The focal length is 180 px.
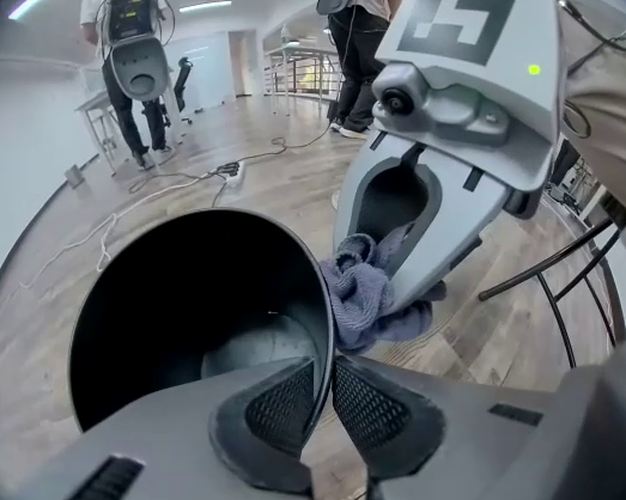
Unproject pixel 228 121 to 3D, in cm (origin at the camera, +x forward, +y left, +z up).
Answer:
(187.0, 102.7, 157.1)

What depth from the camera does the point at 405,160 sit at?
0.112 meters

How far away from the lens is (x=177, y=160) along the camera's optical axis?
105.9 cm

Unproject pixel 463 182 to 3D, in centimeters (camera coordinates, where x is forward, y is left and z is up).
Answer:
(8.6, -8.8, 4.3)

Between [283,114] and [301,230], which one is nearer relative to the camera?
[301,230]

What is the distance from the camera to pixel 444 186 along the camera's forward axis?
0.311 feet

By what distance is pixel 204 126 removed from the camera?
1.869m

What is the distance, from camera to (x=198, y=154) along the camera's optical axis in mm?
1084

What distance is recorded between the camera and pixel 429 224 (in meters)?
0.098

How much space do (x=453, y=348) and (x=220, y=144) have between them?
1677mm

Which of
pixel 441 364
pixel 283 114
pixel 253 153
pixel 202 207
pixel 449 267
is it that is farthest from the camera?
pixel 283 114

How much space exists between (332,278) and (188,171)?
1.153 m

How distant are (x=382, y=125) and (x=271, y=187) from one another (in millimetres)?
646

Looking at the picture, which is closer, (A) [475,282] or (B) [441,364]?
(B) [441,364]

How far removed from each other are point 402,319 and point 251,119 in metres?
2.437

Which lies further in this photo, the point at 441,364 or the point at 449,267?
the point at 441,364

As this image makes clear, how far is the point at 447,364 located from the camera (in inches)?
10.51

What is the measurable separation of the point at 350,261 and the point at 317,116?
222.2 centimetres

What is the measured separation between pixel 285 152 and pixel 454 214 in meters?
1.065

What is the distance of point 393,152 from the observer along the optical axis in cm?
11.6

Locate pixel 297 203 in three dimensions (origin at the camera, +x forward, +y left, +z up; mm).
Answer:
(627, 55, 162)

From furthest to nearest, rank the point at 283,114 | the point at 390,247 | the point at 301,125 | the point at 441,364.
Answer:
the point at 283,114 > the point at 301,125 > the point at 441,364 > the point at 390,247

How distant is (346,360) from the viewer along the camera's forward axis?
0.078 m
